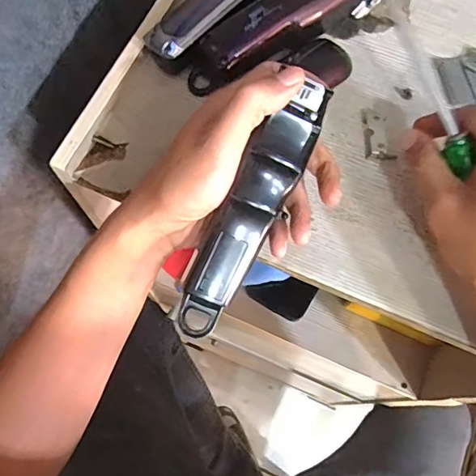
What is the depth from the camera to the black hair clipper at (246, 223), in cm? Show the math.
Edges: (314, 79), (187, 336)
True size parallel to the image plane ≈ 18.3 cm
Apparent size = sqrt((314 - 187)^2 + (336 - 79)^2) = 287 px
Focal length ≈ 480 px
Distance from the camera = focal length * true size / apparent size = 480 * 18.3 / 287 = 30.6 cm
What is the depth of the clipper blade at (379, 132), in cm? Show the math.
Edges: (373, 110), (378, 159)
True size parallel to the image plane ≈ 3.8 cm
Apparent size = sqrt((378 - 373)^2 + (159 - 110)^2) = 49 px
Distance from the camera = focal length * true size / apparent size = 480 * 3.8 / 49 = 37.2 cm
